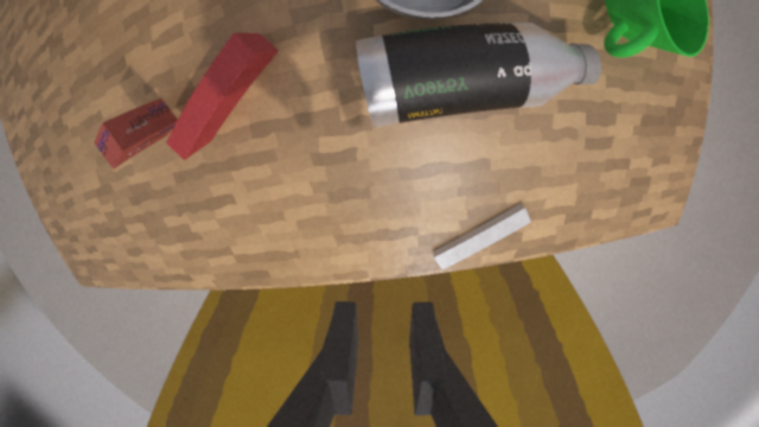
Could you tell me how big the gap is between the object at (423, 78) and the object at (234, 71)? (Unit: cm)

6

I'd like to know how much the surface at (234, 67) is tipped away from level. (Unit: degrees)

1

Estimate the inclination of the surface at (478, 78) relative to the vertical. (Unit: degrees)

83

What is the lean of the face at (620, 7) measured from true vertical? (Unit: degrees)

4

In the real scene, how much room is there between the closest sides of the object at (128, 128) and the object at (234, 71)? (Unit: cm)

2

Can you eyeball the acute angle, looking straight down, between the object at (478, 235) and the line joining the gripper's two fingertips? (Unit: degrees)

34

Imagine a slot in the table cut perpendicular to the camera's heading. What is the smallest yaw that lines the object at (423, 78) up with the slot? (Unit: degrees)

11

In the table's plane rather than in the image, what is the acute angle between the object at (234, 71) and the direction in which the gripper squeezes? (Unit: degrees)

43

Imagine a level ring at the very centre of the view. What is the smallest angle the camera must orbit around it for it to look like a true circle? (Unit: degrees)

32

